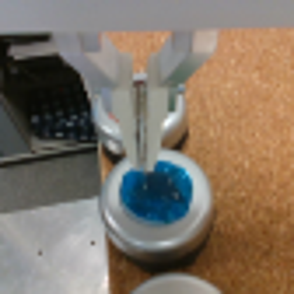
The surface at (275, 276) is 0.0 centimetres above the tabletop.
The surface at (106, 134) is 3.1 centimetres above the tabletop.
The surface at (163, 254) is 2.8 centimetres above the tabletop.
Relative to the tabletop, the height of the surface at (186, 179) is 4.1 centimetres.
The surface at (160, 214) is 4.1 centimetres above the tabletop.
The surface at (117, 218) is 3.9 centimetres above the tabletop.
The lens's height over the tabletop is 22.4 centimetres.
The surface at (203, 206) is 3.6 centimetres above the tabletop.
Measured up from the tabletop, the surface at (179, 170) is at 4.1 centimetres.
